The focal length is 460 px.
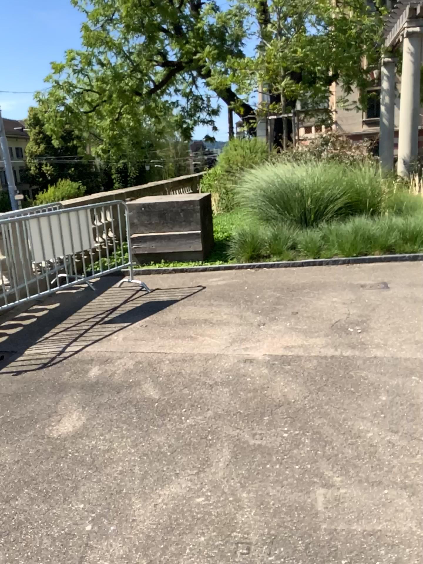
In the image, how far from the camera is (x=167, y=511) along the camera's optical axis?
1.99 metres

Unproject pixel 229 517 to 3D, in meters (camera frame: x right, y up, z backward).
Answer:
(0.08, -1.01, -1.92)

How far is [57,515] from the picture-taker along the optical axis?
2037mm

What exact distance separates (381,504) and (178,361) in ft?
6.27

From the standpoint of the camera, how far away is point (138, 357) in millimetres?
3670

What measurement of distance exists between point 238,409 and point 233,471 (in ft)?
1.88

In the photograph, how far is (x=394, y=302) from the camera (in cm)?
422

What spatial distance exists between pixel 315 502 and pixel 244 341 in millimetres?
1856

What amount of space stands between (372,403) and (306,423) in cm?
44

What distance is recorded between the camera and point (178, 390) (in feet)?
10.1

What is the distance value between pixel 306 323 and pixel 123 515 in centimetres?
238

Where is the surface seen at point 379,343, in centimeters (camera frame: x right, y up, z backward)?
(127, -51, -346)

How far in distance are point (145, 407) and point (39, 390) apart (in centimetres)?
88

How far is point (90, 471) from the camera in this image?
2.32m

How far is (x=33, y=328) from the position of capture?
180 inches

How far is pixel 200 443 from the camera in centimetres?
246

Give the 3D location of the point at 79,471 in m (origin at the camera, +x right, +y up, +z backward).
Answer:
(-0.66, -0.99, -2.33)

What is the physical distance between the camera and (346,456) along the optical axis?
7.31 feet
